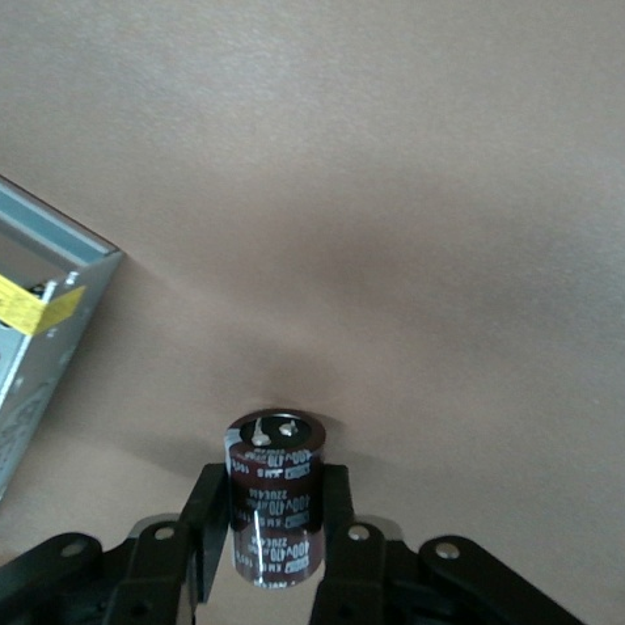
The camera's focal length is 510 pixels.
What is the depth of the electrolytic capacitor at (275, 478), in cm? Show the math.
Real span ≈ 5.2 cm
Edges: (275, 409), (275, 587)
Span in pixels = 587 - 409 = 178 px
Distance from the camera = focal length · real span / span in pixels = 510 · 5.2 / 178 = 14.9 cm
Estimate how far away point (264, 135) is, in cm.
13.9
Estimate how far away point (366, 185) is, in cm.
14.1
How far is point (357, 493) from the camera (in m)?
0.171
